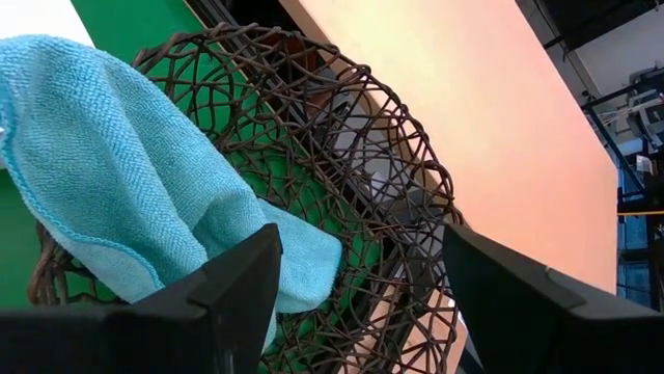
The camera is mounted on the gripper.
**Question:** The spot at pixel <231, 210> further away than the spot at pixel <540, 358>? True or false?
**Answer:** True

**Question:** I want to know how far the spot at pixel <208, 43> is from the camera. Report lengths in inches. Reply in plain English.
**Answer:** The depth of the spot at pixel <208, 43> is 9.1 inches.

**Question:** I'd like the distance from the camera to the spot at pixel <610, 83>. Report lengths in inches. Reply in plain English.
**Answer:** The depth of the spot at pixel <610, 83> is 151.2 inches.

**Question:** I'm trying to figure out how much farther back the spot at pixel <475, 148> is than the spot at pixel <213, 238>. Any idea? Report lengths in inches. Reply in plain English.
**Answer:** Relative to the spot at pixel <213, 238>, the spot at pixel <475, 148> is further back by 14.3 inches.

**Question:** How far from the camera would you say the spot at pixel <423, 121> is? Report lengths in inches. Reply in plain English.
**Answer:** In camera coordinates, the spot at pixel <423, 121> has a depth of 19.9 inches.

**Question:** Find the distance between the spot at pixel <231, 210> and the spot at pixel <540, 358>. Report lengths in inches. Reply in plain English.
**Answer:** The distance of the spot at pixel <231, 210> from the spot at pixel <540, 358> is about 6.9 inches.

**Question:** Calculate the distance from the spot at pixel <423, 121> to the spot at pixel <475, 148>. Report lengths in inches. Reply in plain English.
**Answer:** As the crow flies, the spot at pixel <423, 121> to the spot at pixel <475, 148> is 5.2 inches.

